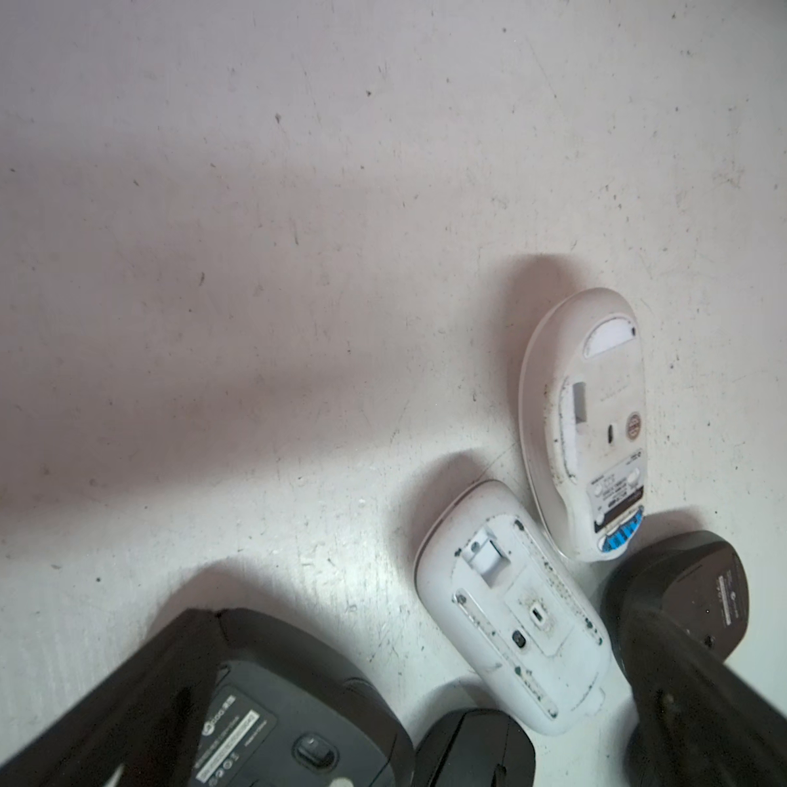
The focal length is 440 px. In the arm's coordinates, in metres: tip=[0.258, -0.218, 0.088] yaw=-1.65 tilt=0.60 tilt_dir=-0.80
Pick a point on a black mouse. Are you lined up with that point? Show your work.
Black mouse: pixel (278, 728)
Going straight down, the gripper lands at: (333, 524)
Error right in the picture ≈ -0.024 m
Error up in the picture ≈ -0.048 m
Picture right, in the arm's axes = (cos(yaw), sin(yaw)) = (cos(-1.65), sin(-1.65)) = (-0.079, -0.997)
Picture up, in the arm's axes = (-sin(yaw), cos(yaw)) = (0.997, -0.079)
Move = error right × picture right + error up × picture up = -0.024 × (-0.079, -0.997) + (-0.048) × (0.997, -0.079) = (-0.046, 0.028) m
Target = tip + move = (0.258, -0.218) + (-0.046, 0.028) = (0.212, -0.190) m
Length of the move = √((-0.046)² + 0.028²) = 0.054 m
Lined up (within 0.02 m)? 0.054 ≥ 0.02, so no
